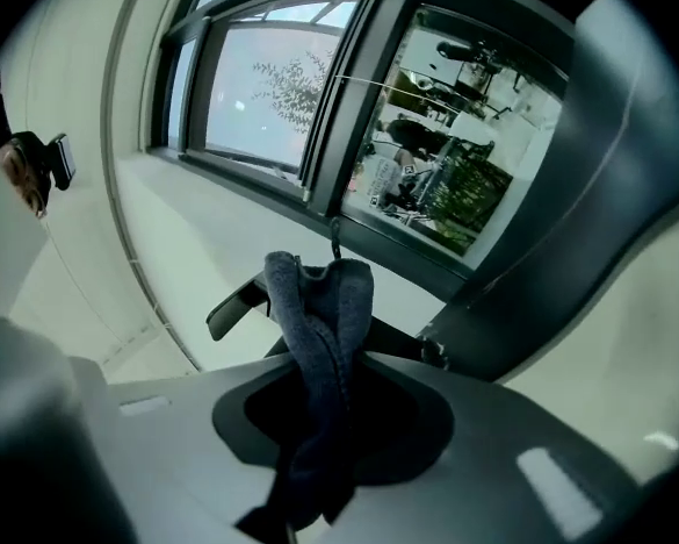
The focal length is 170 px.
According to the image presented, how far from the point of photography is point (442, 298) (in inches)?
16.25

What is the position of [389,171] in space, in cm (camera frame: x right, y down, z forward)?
(16.0, -31.8, 49.8)

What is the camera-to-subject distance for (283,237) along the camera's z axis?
1.354 feet

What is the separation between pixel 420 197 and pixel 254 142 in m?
0.614

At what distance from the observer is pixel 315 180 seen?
0.467 metres

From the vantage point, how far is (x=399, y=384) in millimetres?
66

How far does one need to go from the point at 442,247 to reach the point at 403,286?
0.304m

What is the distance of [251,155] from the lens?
20.76 inches

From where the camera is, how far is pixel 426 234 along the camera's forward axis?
22.94 inches

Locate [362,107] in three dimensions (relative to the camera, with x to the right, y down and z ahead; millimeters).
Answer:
(59, -402, 328)

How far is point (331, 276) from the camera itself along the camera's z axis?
3.91 inches

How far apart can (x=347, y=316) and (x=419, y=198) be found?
57.1cm

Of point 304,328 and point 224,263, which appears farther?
point 224,263

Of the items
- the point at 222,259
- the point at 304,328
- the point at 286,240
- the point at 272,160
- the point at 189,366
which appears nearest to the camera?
the point at 304,328

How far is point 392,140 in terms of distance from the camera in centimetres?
43.3

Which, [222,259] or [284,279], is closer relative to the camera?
[284,279]

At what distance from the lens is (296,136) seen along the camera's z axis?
44.6 cm

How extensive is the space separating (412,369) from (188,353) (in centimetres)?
375.4

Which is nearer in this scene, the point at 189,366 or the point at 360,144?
the point at 360,144

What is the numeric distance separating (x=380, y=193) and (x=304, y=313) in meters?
0.556

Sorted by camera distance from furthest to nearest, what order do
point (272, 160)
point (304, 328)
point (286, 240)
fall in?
point (272, 160) > point (286, 240) > point (304, 328)

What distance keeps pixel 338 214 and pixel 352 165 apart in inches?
6.29

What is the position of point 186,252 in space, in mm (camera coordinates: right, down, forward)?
(-460, -53, 424)
